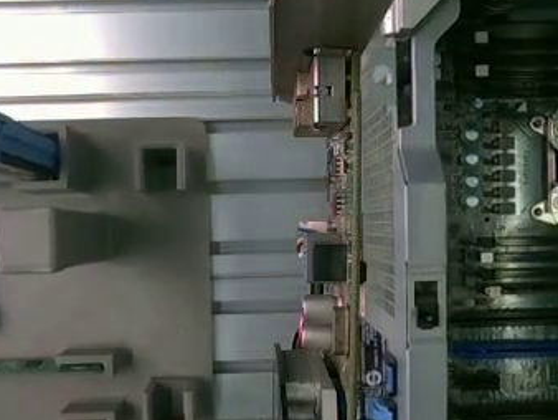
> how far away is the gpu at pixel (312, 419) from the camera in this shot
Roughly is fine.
127 millimetres
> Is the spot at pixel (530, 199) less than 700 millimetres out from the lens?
Yes
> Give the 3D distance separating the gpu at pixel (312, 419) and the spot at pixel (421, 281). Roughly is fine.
144 millimetres
